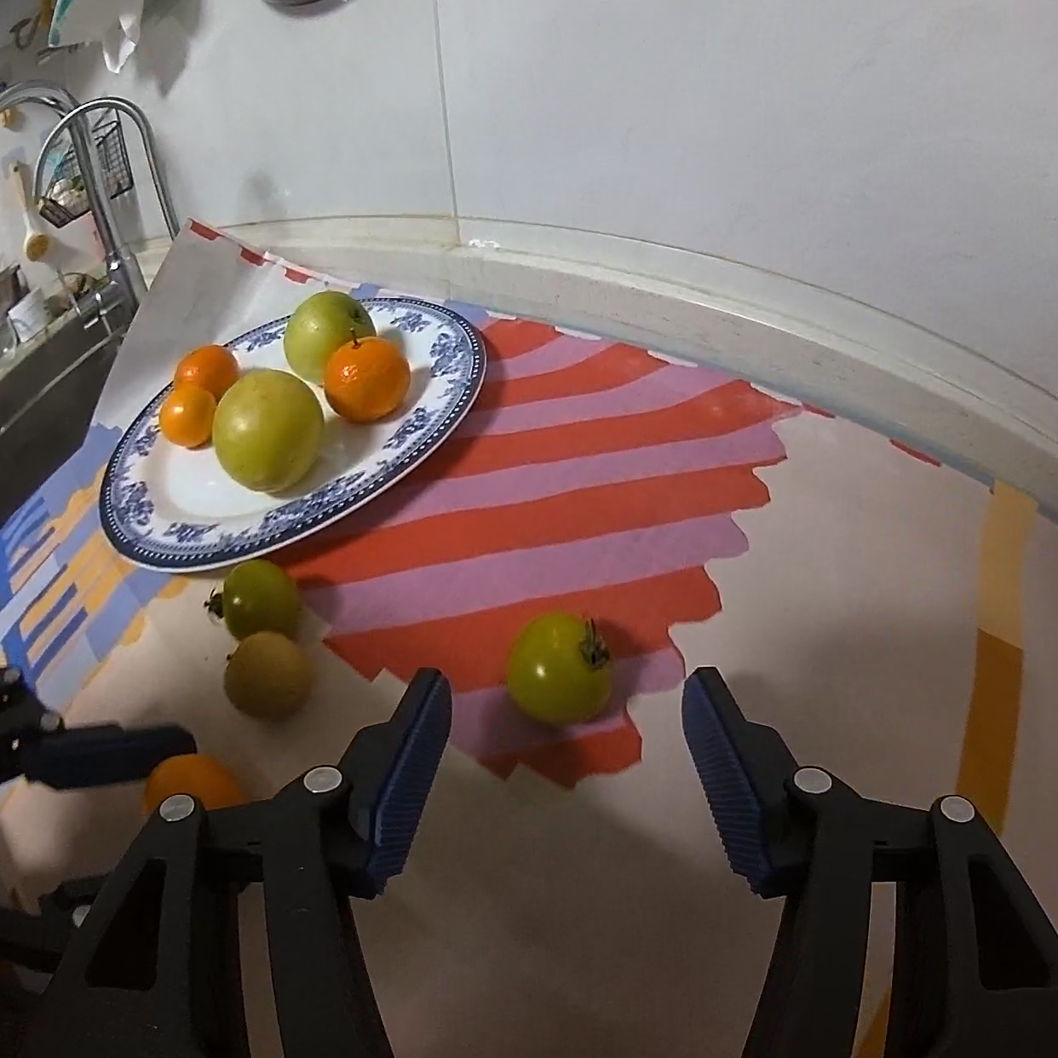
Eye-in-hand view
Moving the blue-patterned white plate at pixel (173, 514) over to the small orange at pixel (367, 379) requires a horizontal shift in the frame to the right.
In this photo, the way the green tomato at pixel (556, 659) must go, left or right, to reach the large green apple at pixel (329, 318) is left.
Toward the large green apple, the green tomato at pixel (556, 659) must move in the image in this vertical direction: up.
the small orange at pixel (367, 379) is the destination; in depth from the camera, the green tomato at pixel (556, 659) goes farther
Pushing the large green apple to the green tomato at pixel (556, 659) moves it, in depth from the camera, closer
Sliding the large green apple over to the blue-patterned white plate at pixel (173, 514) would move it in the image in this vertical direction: down.
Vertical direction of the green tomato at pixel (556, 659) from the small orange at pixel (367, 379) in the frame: down
